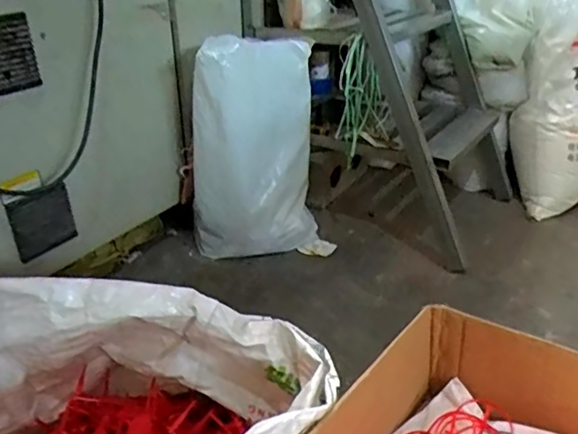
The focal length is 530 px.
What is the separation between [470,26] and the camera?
1631 mm

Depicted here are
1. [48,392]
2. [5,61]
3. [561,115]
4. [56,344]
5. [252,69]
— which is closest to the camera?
[56,344]

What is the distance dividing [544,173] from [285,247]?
0.886 meters

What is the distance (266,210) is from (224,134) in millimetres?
248

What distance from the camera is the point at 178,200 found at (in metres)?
1.513

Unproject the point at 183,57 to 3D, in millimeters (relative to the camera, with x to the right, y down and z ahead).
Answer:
(-278, -420, 1390)

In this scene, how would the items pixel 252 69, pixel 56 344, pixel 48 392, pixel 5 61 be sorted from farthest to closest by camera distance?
pixel 252 69
pixel 5 61
pixel 48 392
pixel 56 344

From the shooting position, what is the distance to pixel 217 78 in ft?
4.125

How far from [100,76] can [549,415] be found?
1.074 metres

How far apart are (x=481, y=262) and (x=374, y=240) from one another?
308 mm

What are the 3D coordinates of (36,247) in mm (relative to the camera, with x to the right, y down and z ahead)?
(-559, 67, 1166)

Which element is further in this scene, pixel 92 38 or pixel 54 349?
pixel 92 38

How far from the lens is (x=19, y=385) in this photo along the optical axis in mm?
813

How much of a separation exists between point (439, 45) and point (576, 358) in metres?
1.283

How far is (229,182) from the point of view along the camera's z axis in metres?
1.410

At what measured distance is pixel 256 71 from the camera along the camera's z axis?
4.353 ft

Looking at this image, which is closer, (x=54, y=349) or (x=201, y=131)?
(x=54, y=349)

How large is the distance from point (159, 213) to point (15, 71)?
0.537m

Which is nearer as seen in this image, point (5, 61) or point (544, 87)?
point (5, 61)

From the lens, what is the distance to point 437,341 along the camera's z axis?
0.867 m

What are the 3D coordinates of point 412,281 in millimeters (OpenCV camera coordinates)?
(329, 172, 1399)

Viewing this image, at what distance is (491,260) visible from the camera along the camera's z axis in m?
1.473

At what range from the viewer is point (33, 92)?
1094mm
